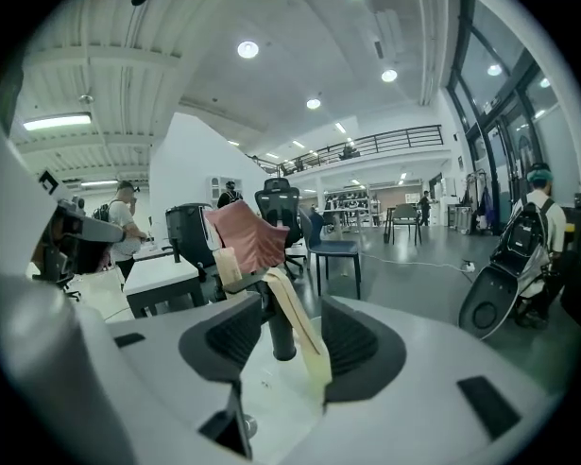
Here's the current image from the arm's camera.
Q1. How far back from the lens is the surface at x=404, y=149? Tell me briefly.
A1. The z-distance from the camera to the surface at x=404, y=149 is 3.634 meters.

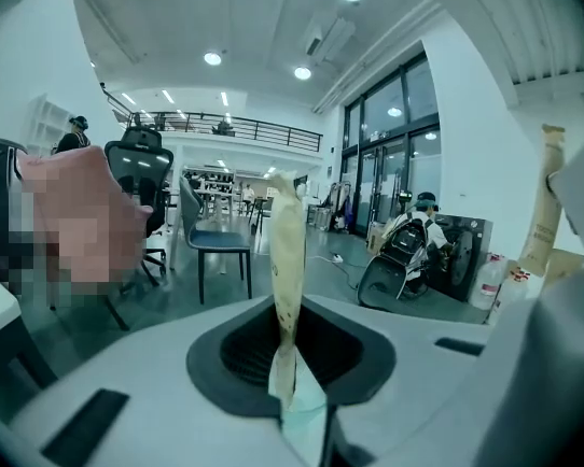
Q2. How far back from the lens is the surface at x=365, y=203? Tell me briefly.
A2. The z-distance from the camera to the surface at x=365, y=203 is 4.056 meters.

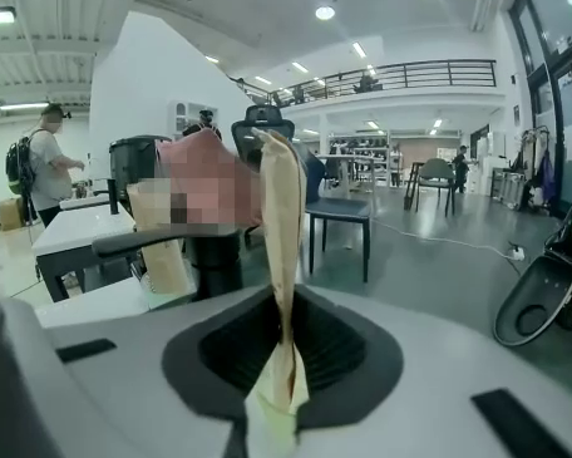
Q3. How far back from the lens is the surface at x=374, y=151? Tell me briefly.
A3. The z-distance from the camera to the surface at x=374, y=151 is 4.803 meters.

